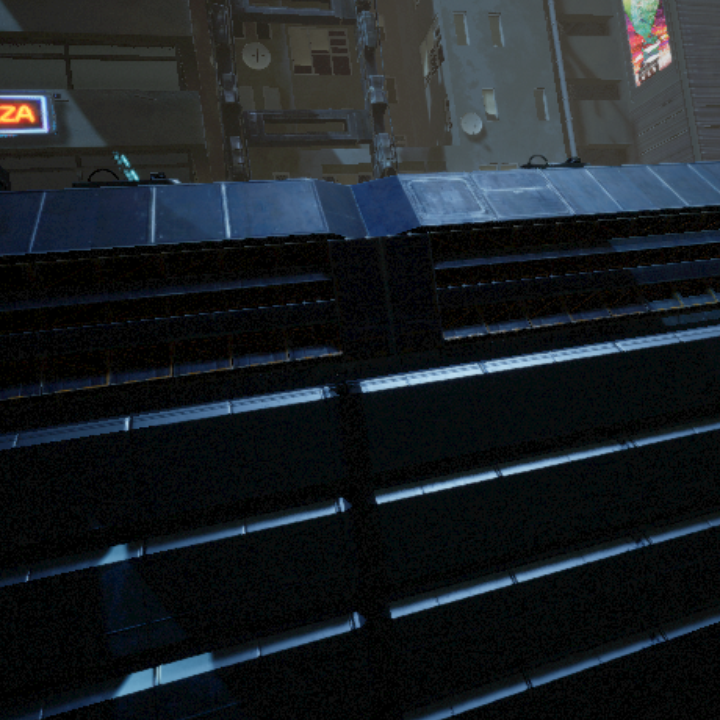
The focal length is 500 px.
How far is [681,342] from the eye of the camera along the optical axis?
16.5ft

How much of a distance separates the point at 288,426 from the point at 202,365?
3.24ft

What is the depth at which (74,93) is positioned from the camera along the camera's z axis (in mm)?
12556

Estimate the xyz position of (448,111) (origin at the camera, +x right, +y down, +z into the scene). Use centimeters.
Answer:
(352, -983, 1889)

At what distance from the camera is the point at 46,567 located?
12.7 ft

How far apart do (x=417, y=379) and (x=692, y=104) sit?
21584mm

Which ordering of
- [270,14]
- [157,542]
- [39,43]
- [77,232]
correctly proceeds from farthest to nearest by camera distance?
[270,14] → [39,43] → [77,232] → [157,542]

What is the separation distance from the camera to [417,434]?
4.43 meters

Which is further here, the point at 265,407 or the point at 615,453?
the point at 615,453

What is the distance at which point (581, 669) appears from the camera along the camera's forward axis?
4.77 metres

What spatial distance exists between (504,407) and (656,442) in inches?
67.3

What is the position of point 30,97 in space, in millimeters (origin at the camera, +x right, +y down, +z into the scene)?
(-8131, -6524, 12251)

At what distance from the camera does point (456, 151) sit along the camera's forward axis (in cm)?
1800

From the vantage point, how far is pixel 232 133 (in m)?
14.6

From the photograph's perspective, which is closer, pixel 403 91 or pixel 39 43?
pixel 39 43

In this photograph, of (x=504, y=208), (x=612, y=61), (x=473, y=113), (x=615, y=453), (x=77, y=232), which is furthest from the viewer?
(x=612, y=61)

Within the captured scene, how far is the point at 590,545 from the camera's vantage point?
4.92 meters

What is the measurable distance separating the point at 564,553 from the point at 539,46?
67.8 ft

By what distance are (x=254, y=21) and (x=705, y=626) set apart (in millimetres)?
17770

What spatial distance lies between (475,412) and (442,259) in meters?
1.58

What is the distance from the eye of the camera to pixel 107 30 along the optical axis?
12.7 meters

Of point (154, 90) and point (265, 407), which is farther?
point (154, 90)

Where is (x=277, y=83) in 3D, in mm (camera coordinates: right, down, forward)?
(-2796, -9519, 16594)
